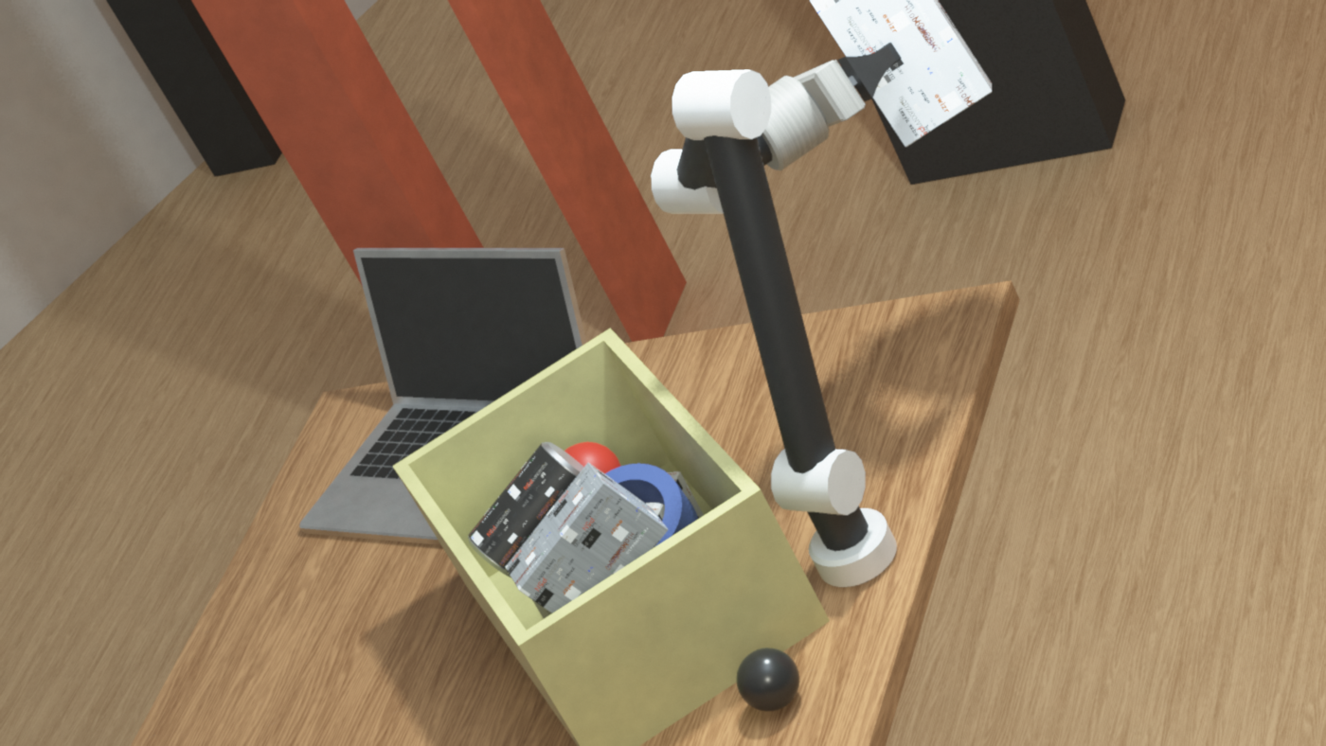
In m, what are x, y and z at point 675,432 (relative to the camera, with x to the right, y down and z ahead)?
(0.012, 0.058, 2.897)

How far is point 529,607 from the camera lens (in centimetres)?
299.1

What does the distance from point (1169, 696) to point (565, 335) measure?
3.529ft

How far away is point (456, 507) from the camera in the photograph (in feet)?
9.882

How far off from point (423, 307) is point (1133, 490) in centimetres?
127.6

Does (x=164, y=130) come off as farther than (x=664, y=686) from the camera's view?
Yes

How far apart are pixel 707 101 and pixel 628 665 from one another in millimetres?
520

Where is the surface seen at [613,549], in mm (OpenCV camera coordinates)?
(-46, 162, 2733)

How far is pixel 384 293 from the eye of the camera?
3.325 meters

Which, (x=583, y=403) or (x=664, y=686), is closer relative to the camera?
(x=664, y=686)

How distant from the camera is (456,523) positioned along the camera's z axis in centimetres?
302.0

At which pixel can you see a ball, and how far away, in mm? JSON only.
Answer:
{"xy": [767, 679], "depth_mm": 2679}

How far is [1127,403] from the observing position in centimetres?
430.1

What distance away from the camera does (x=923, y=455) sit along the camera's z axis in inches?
114.95

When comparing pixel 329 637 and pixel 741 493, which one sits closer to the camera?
pixel 741 493

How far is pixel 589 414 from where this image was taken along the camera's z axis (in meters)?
3.027

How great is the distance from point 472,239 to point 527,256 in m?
1.506

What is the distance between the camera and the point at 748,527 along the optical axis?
2.705 meters
